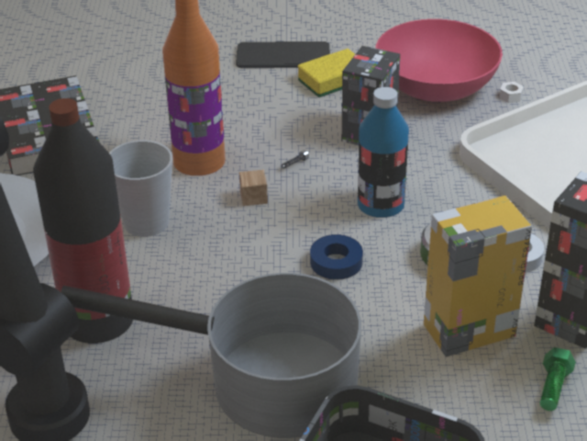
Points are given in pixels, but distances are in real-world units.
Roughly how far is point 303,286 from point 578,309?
32.1 centimetres

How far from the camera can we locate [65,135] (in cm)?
123.6

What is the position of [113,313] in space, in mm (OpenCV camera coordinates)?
(-200, 103, 1285)

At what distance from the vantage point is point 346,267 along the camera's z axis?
4.809 feet

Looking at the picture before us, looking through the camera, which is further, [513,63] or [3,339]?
[513,63]

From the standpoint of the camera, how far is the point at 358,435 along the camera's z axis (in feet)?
4.173

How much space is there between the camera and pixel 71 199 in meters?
1.256

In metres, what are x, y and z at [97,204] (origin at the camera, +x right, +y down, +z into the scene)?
(-0.215, -0.018, 1.273)

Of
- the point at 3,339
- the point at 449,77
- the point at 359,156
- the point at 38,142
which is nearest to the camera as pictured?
the point at 3,339

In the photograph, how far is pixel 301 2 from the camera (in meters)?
2.049

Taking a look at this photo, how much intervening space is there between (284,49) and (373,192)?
1.481 ft

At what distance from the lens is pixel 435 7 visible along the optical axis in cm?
202.7

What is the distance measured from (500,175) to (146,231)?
0.492 meters

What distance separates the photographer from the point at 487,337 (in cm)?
137.3

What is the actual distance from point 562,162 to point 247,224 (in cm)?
46.8

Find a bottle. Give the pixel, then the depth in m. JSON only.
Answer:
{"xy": [382, 157], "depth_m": 1.510}

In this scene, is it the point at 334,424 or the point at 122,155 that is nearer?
the point at 334,424

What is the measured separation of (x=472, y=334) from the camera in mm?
1360
